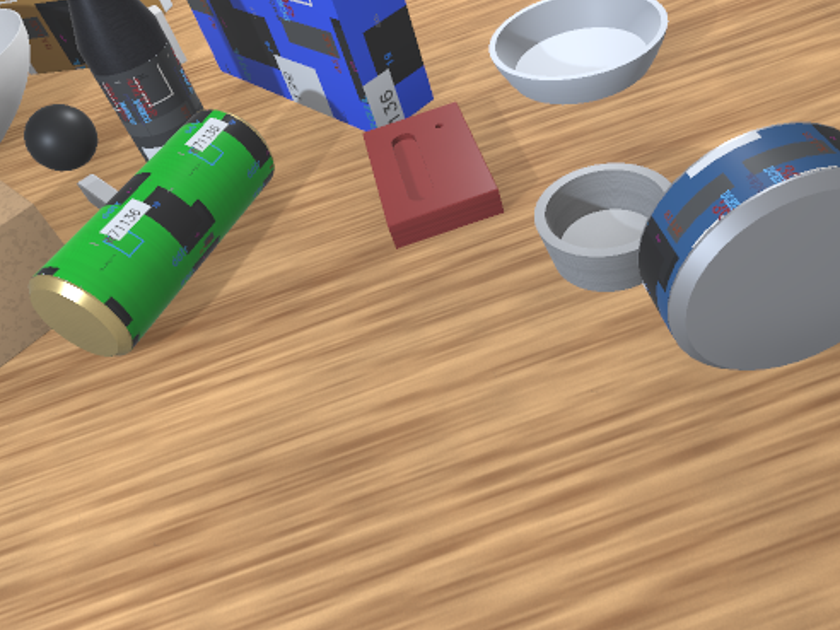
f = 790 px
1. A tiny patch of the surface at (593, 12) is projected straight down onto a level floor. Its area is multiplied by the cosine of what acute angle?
65 degrees
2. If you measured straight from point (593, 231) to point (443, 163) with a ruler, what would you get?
4 inches
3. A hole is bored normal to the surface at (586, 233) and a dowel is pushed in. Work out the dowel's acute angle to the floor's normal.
0 degrees
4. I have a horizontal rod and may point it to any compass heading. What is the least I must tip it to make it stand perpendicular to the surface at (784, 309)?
0 degrees
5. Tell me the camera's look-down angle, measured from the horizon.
44 degrees
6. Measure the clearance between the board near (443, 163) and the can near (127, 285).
2 inches
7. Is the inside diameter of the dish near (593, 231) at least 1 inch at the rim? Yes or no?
yes
